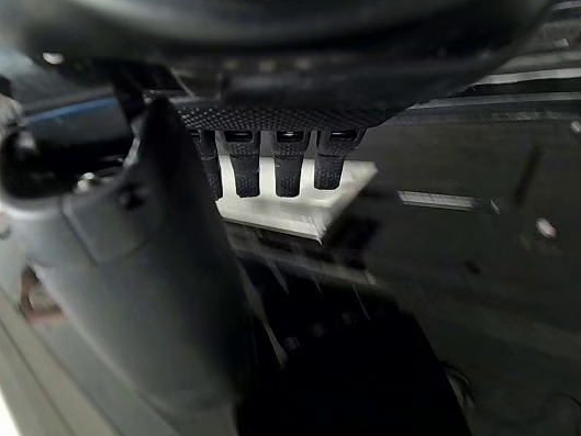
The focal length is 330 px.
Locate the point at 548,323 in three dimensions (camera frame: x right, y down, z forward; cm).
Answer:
(8.8, 3.6, 11.3)

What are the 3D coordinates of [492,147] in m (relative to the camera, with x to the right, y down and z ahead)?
(0.097, -0.034, 0.165)

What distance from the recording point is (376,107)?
5.8cm

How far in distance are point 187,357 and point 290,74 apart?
52mm

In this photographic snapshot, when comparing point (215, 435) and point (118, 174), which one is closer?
point (118, 174)

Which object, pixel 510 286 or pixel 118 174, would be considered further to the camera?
pixel 510 286

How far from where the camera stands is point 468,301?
0.13 meters

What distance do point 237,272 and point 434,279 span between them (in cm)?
9.8

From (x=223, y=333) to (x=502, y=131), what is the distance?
16.9 cm

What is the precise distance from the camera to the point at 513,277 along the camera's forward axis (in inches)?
4.96

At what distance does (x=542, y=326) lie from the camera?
0.370ft

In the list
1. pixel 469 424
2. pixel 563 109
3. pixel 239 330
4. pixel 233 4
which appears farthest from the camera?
pixel 563 109

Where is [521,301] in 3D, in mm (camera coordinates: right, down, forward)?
(83, 30, 120)

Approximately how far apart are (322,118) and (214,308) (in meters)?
0.04

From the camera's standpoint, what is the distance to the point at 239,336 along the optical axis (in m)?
0.07

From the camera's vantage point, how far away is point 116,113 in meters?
0.04

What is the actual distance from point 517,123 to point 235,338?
0.17 metres

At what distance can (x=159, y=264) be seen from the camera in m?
0.05

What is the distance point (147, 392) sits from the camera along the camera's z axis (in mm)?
61

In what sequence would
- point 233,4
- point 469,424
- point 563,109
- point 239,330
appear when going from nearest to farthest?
point 233,4 → point 239,330 → point 469,424 → point 563,109

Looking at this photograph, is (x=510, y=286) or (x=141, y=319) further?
(x=510, y=286)

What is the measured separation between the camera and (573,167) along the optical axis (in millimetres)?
143
